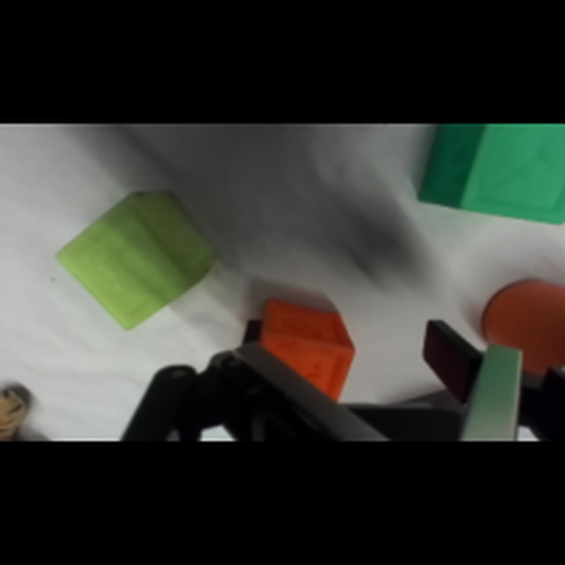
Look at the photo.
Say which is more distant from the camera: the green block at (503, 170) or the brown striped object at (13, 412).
The brown striped object sits farther back.
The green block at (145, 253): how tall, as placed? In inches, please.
It's 2.1 in tall.
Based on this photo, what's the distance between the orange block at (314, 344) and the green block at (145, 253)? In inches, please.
roughly 4.1 in
